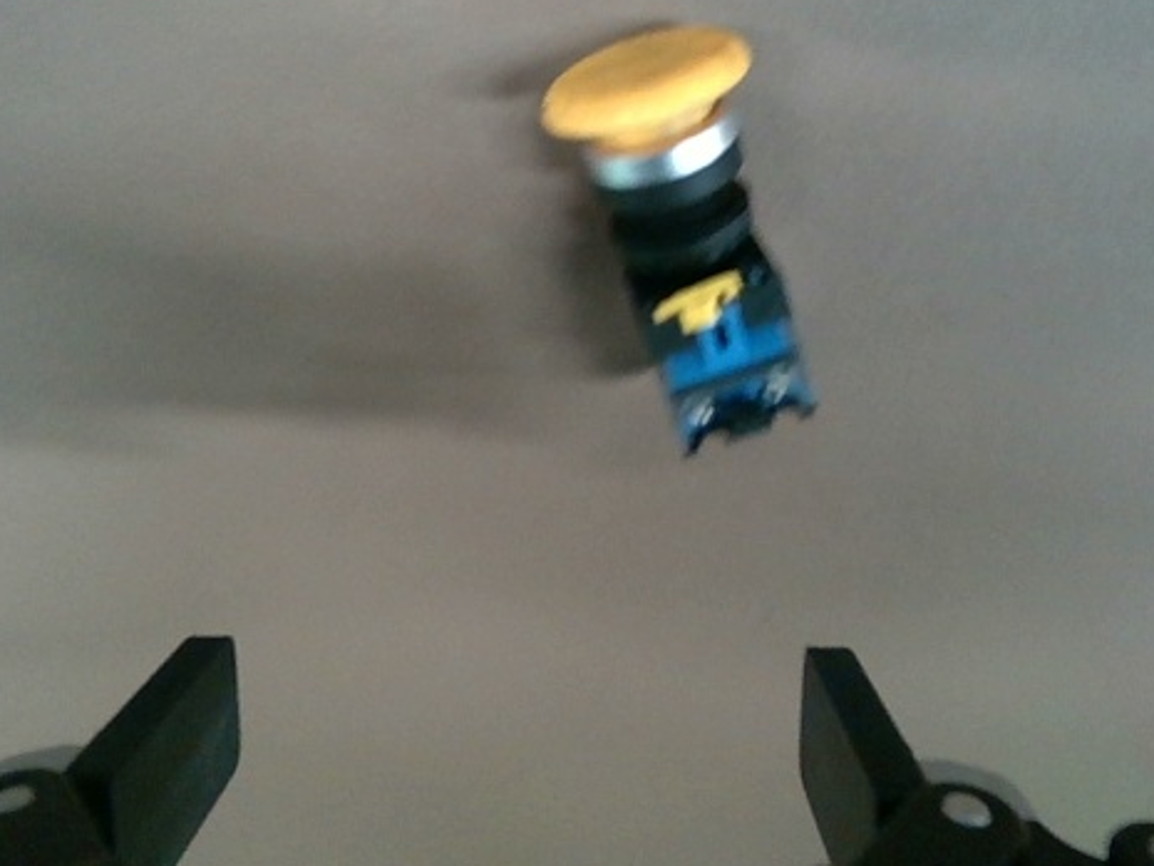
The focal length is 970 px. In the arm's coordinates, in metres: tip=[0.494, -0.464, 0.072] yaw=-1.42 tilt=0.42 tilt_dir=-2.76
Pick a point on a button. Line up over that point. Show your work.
Button: pixel (678, 241)
Going straight down, the gripper lands at: (503, 436)
Offset right in the image ≈ 0.036 m
Offset up in the image ≈ 0.062 m
Image right, in the arm's axes = (cos(yaw), sin(yaw)) = (cos(-1.42), sin(-1.42)) = (0.150, -0.989)
Image up, in the arm's axes = (-sin(yaw), cos(yaw)) = (0.989, 0.150)
Move = offset right × image right + offset up × image up = 0.036 × (0.150, -0.989) + 0.062 × (0.989, 0.150) = (0.067, -0.026) m
Target = tip + move = (0.494, -0.464) + (0.067, -0.026) = (0.561, -0.490) m
Distance to move = √(0.067² + (-0.026)²) = 0.072 m
Lined up before moving (within 0.02 m)? 0.072 ≥ 0.02, so no
